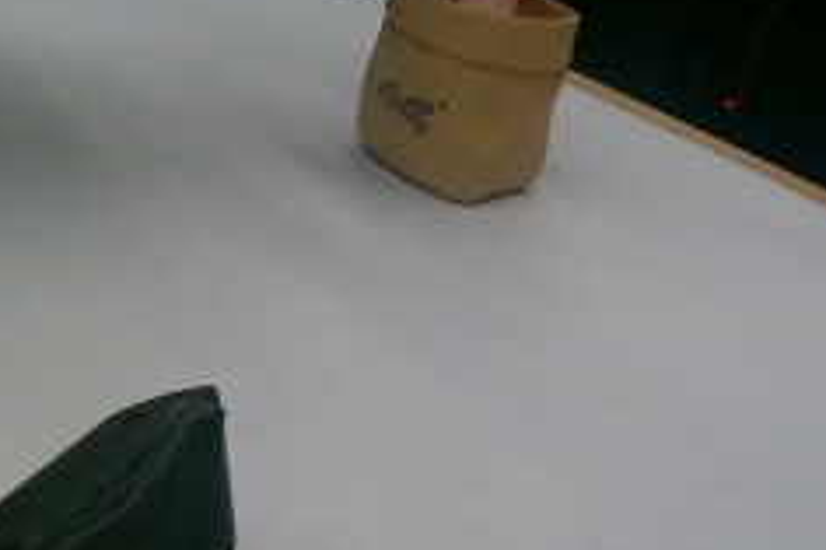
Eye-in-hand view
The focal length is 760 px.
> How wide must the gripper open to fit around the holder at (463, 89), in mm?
I'd put it at 80 mm.
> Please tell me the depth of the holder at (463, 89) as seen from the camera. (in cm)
29.5 cm, roughly.
